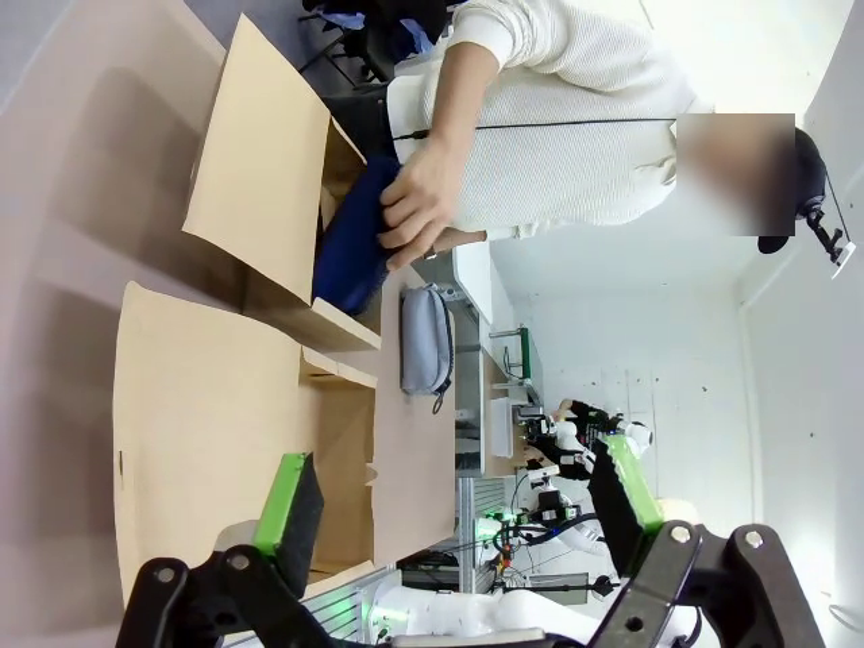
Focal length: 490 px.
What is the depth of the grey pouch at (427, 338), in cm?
99.3
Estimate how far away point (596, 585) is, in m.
1.990
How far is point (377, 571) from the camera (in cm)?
100.4
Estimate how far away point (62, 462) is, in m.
0.269
